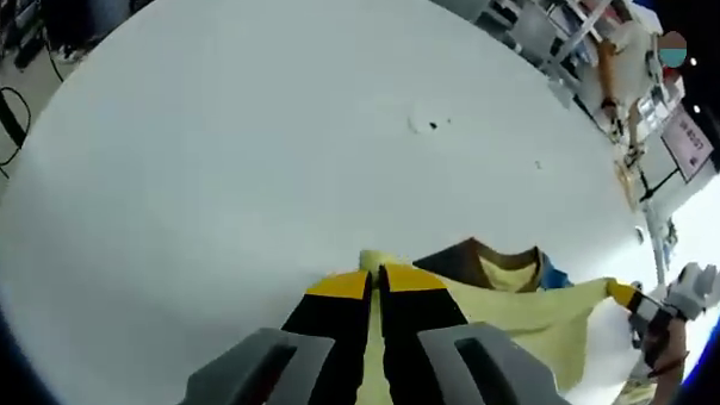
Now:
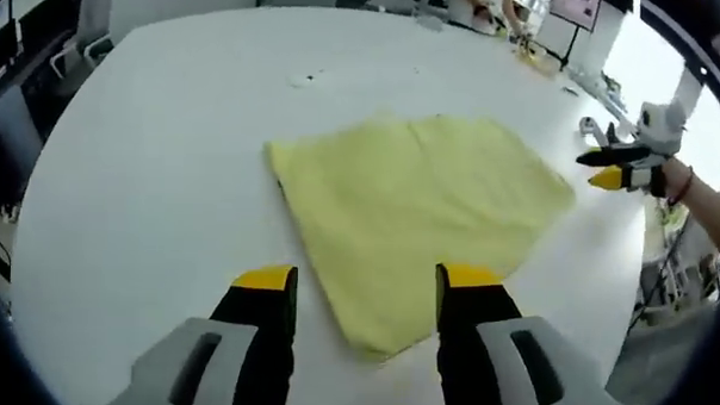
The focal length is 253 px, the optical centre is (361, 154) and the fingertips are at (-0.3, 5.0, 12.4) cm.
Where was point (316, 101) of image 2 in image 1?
[424, 159]
